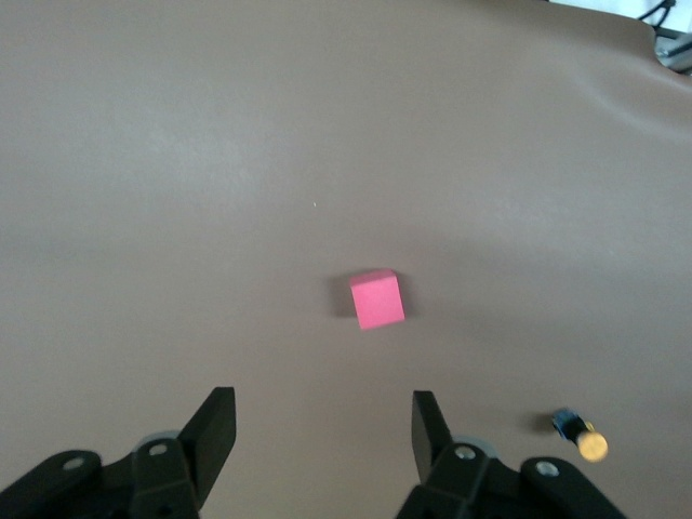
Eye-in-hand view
[request] How much is the distance from the point at x=353, y=229 to the point at x=627, y=119 in centimetres?
[reply] 41.0cm
[request] Give me the depth of the point at x=47, y=173. (Unit: centimetres)
[reply] 55.5cm
[request] Find the depth of the point at x=465, y=53. (Unit: centimetres)
[reply] 55.5cm
